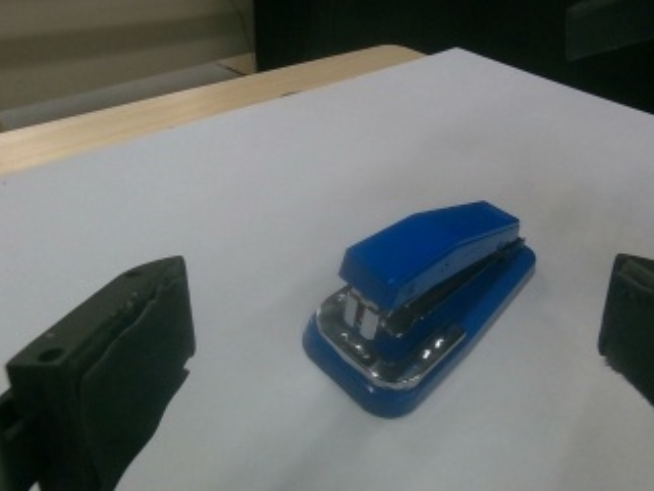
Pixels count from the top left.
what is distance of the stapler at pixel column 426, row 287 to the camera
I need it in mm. approx. 165 mm
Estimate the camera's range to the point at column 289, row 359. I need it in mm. approx. 190 mm
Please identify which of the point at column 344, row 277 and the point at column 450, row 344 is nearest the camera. the point at column 344, row 277
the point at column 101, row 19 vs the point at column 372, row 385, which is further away the point at column 101, row 19
